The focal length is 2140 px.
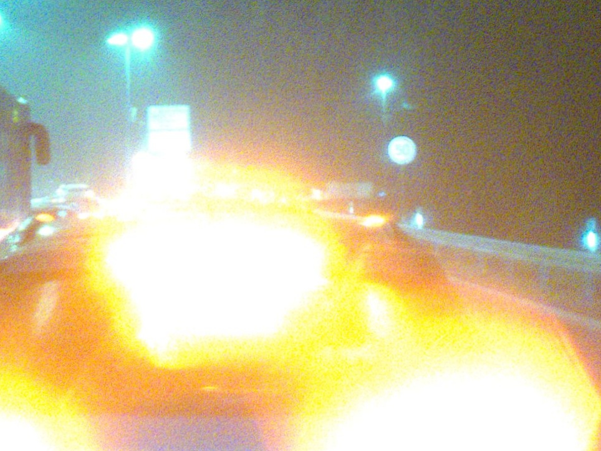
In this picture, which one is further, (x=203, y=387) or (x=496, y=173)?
(x=496, y=173)

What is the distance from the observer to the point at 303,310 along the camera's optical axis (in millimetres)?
4966

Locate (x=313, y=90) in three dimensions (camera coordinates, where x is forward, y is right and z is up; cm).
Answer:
(474, 3, 30)

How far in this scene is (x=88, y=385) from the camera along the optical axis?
4743mm

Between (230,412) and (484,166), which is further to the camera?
(484,166)

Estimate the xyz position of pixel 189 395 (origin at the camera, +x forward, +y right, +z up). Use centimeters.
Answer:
(482, -25, -38)

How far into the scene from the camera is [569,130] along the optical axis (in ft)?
197

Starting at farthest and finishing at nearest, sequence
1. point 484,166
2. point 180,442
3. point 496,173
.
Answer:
point 496,173 → point 484,166 → point 180,442

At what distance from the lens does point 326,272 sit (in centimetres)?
506

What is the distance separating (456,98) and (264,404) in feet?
228

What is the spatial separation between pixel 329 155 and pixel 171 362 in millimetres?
584

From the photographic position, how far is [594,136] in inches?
2334

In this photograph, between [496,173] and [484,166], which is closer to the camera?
[484,166]

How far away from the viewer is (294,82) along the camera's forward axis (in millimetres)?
4704

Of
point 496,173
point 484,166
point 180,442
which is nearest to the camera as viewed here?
point 180,442

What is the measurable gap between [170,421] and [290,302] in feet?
1.44

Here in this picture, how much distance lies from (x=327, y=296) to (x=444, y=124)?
56017mm

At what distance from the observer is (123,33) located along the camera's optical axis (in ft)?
15.6

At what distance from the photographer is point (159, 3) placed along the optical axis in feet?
15.9

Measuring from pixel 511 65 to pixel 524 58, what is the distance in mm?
530

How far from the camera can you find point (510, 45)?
241 ft

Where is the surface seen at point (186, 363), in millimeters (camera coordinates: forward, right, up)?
(4782, -255, -306)

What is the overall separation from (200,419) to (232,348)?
0.17 metres
